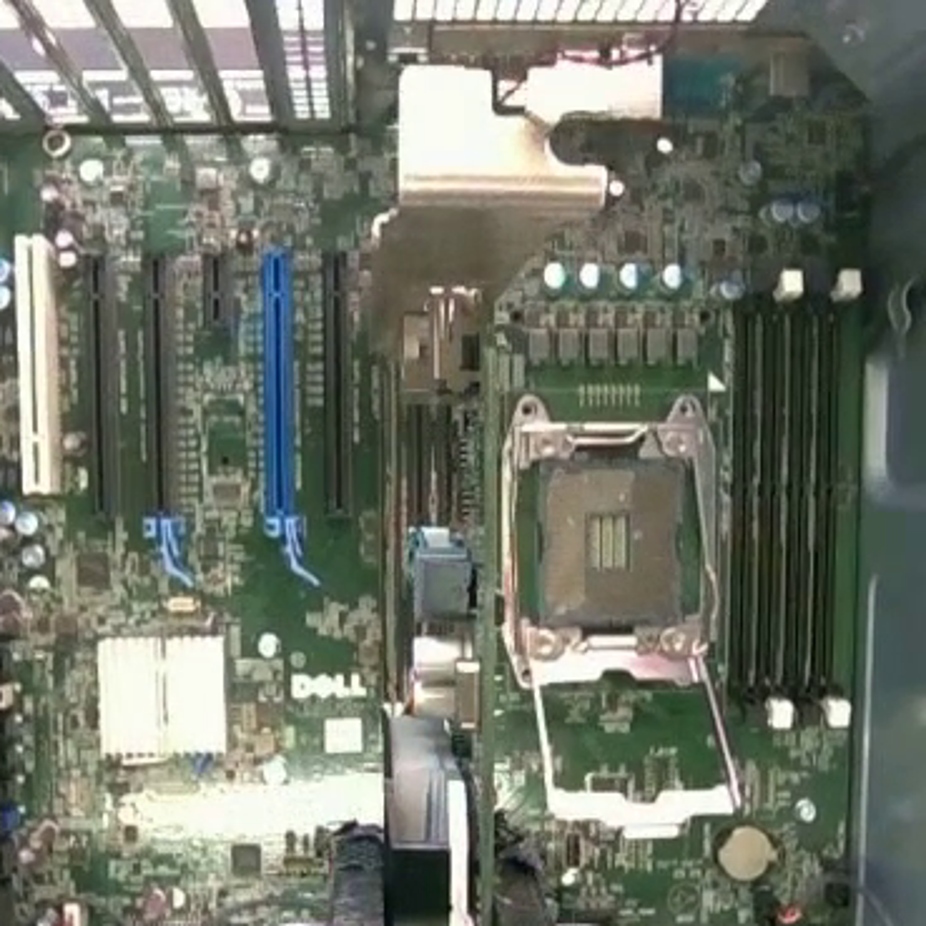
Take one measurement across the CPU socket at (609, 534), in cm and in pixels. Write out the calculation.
Physical span ≈ 8.7 cm
Edge pixels: (609, 422), (609, 671)
Apparent span = 671 − 422 = 249 px
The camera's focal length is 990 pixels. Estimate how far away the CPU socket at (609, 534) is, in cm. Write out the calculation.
Distance = focal length × physical span ÷ apparent span = 990 × 8.7 ÷ 249 = 34.6 cm
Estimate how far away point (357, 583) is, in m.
0.350
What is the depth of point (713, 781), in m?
0.360
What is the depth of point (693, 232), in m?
0.344
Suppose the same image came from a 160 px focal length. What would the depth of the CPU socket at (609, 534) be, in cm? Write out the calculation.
Distance = focal length × physical span ÷ apparent span = 160 × 8.7 ÷ 249 = 5.6 cm
